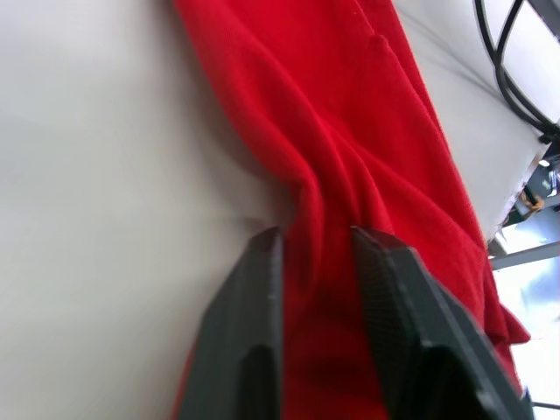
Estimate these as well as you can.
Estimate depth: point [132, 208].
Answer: That's 0.089 meters.
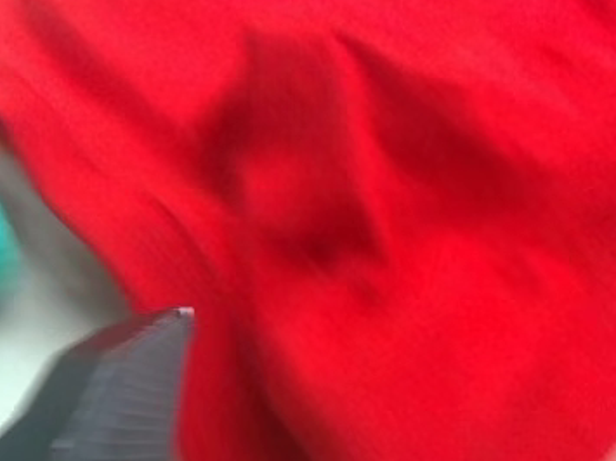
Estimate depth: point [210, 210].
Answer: That's 0.138 meters.
